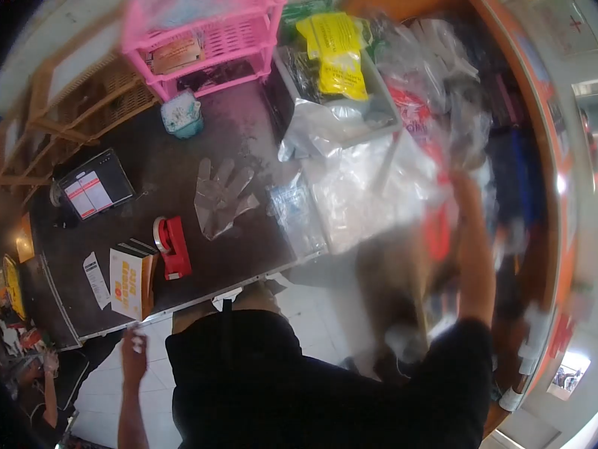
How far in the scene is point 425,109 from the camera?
0.642 metres

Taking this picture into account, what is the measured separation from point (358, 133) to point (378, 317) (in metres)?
1.492

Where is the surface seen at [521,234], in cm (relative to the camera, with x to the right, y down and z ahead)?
(100.8, 4.9, 67.8)

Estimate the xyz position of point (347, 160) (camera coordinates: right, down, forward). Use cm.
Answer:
(13.6, -18.4, 63.5)

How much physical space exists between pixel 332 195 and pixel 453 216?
1.644 ft

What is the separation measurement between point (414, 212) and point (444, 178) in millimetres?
193

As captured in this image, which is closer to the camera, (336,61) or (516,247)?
(336,61)

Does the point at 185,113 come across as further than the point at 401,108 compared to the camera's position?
No

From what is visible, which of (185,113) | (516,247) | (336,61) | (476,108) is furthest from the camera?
(516,247)

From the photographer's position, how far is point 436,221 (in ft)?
2.305

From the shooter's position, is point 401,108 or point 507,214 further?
point 507,214

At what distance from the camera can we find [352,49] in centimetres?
49.6

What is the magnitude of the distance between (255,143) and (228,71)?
0.247m

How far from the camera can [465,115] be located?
60.4 centimetres

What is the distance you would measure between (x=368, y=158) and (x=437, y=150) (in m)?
0.286

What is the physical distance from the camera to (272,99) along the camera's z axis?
0.577 metres

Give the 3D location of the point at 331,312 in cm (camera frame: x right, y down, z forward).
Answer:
(21.2, 58.9, 145.9)

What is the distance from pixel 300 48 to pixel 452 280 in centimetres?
98.8

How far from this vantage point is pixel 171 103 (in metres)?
0.453

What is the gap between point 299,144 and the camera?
0.559 metres

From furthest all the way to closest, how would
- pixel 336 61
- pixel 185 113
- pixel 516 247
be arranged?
pixel 516 247
pixel 336 61
pixel 185 113

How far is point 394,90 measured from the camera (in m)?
0.598

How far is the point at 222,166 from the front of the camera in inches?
23.30
